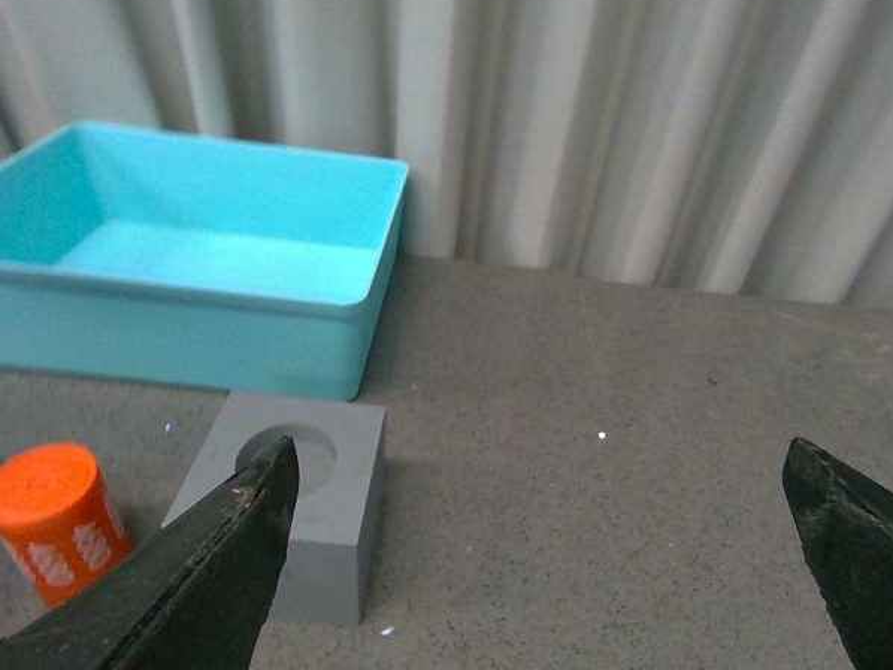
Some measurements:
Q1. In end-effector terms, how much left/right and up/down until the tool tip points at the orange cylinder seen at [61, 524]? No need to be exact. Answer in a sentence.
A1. Slide 8 in to the left and 6 in down.

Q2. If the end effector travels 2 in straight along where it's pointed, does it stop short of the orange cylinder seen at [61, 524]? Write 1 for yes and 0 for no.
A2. 1

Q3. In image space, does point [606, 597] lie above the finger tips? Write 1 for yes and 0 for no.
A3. 0.

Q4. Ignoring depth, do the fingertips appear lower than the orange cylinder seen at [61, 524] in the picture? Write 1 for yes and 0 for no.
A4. 0.

